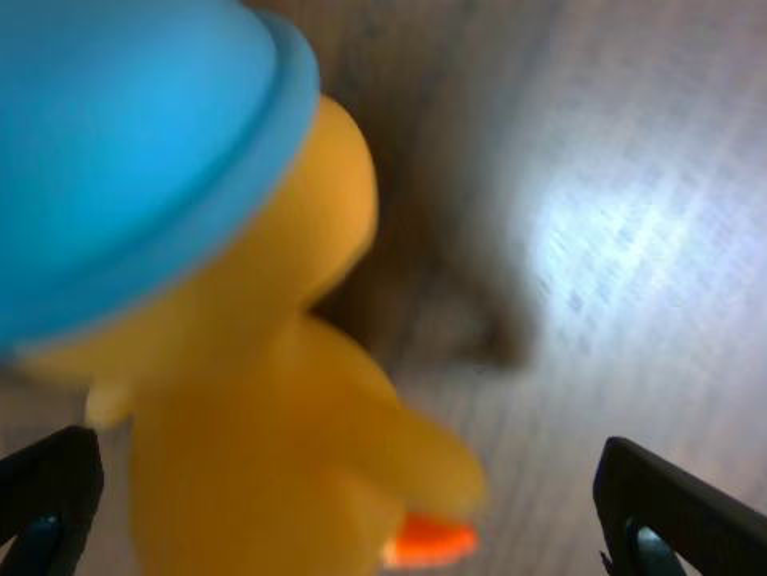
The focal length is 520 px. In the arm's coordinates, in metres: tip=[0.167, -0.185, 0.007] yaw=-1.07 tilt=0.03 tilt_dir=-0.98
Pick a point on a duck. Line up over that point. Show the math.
Duck: at (267, 432)
Where the gripper would land: (339, 476)
Offset right in the picture: about -0.011 m
Offset up in the picture: about 0.019 m
Picture right, in the arm's axes = (cos(yaw), sin(yaw)) = (cos(-1.07), sin(-1.07)) = (0.480, -0.877)
Picture up, in the arm's axes = (-sin(yaw), cos(yaw)) = (0.877, 0.480)
Move = offset right * picture right + offset up * picture up = -0.011 * (0.480, -0.877) + 0.019 * (0.877, 0.480) = (0.011, 0.019) m
New position = tip + move = (0.167, -0.185) + (0.011, 0.019) = (0.178, -0.166) m
Length of the move = sqrt(0.011^2 + 0.019^2) = 0.022 m
Lined up to begin with (within 0.02 m)? 0.022 >= 0.02, so no
